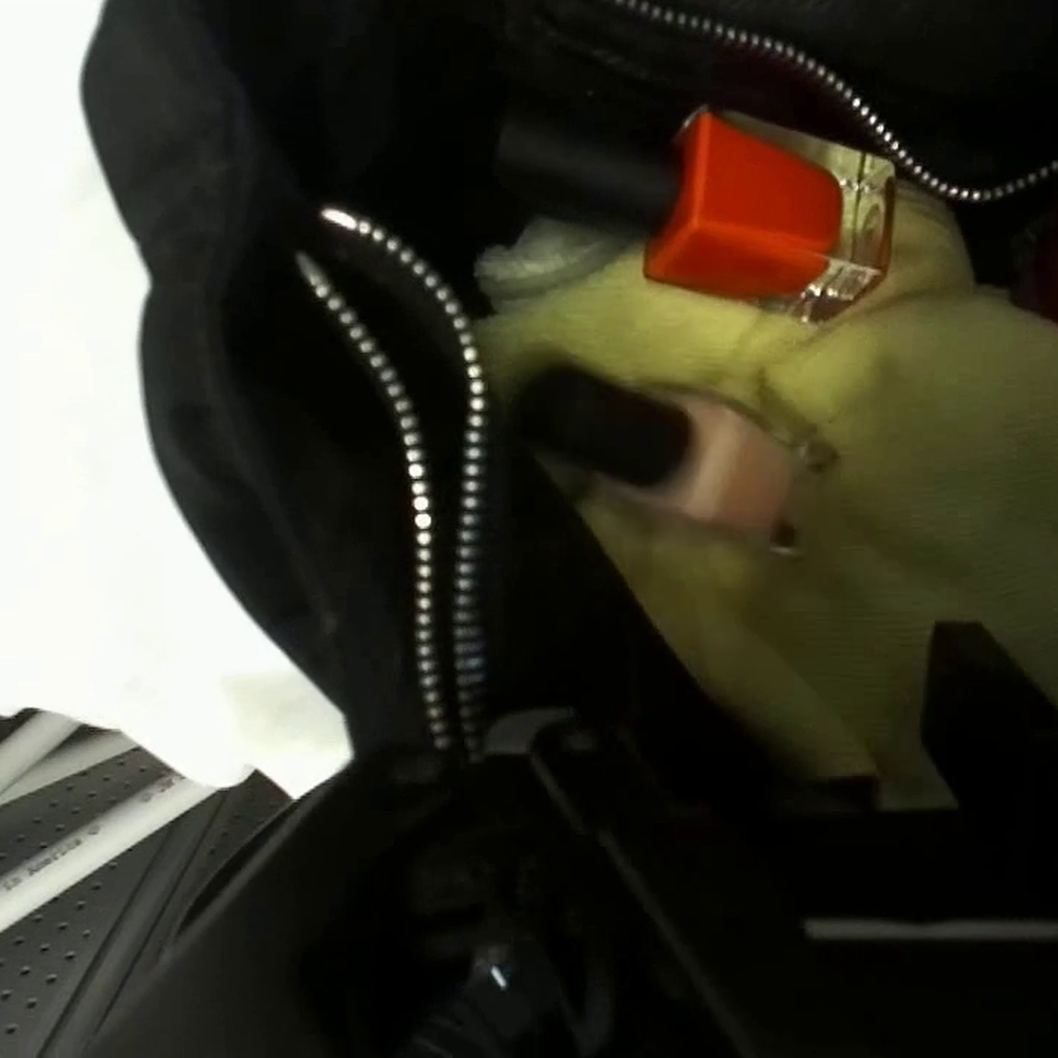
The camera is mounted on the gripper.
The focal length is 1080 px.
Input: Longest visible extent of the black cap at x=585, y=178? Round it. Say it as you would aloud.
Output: three centimetres
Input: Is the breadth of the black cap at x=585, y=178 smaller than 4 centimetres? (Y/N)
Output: Y
